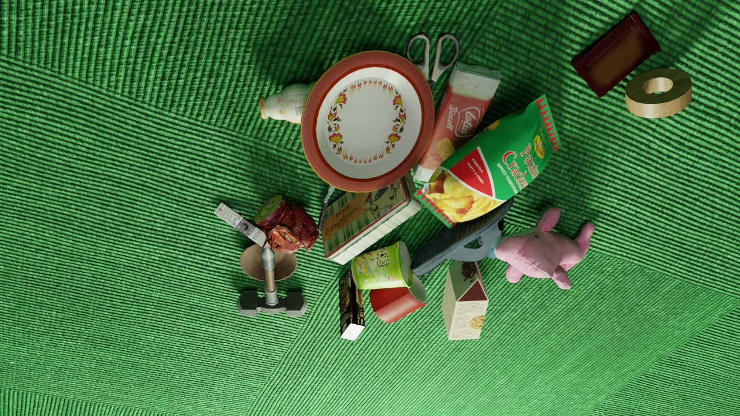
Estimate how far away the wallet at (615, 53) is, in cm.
84.6
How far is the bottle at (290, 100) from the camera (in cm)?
83.8
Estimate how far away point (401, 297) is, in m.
1.132
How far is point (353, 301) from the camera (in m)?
1.107
